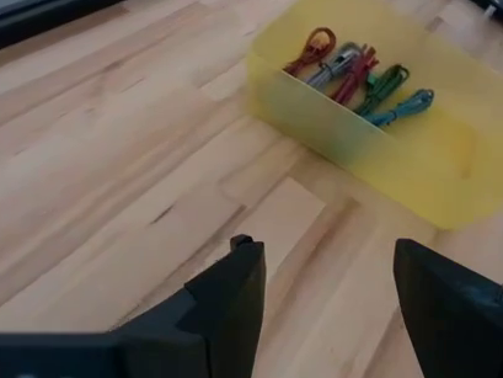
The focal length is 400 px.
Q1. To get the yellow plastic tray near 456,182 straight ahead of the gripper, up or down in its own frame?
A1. down

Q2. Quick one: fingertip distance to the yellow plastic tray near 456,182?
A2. 9.2 inches

